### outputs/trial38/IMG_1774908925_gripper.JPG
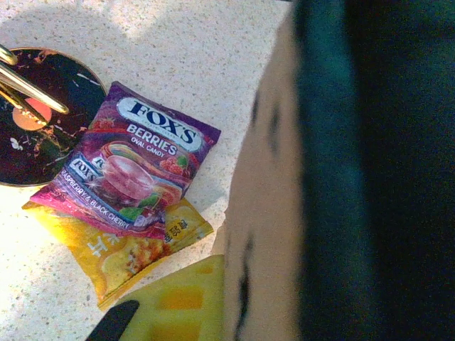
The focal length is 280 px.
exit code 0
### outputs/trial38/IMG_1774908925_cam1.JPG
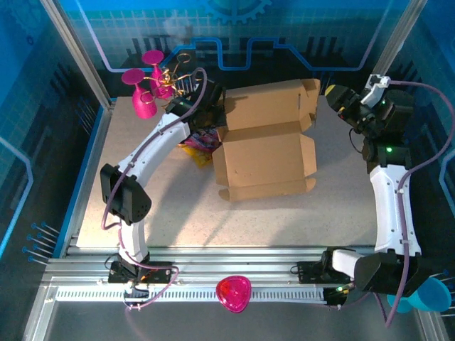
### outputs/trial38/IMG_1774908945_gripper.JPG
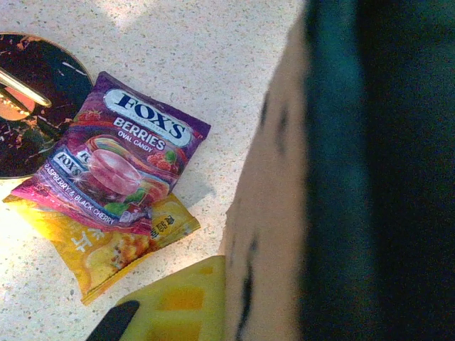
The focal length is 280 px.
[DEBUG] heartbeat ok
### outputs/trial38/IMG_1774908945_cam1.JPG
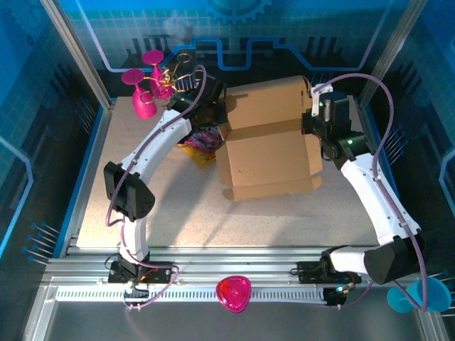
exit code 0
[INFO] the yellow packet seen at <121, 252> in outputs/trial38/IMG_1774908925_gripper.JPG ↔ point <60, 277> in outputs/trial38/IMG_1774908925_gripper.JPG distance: 0.073 m
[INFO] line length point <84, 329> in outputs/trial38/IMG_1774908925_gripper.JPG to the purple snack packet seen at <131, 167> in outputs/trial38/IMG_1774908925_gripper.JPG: 0.173 m
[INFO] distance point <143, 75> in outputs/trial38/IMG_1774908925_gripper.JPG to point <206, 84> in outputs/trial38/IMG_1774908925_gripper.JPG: 0.079 m
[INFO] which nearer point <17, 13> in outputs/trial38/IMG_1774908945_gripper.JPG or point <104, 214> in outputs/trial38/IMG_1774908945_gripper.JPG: point <104, 214> in outputs/trial38/IMG_1774908945_gripper.JPG
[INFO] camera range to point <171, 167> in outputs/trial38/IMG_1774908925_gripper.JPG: 0.282 m
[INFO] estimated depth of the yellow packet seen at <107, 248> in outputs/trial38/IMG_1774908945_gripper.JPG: 0.270 m
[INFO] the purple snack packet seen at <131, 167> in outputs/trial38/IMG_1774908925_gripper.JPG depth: 0.266 m
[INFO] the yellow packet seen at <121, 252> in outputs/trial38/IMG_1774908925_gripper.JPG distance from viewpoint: 0.272 m
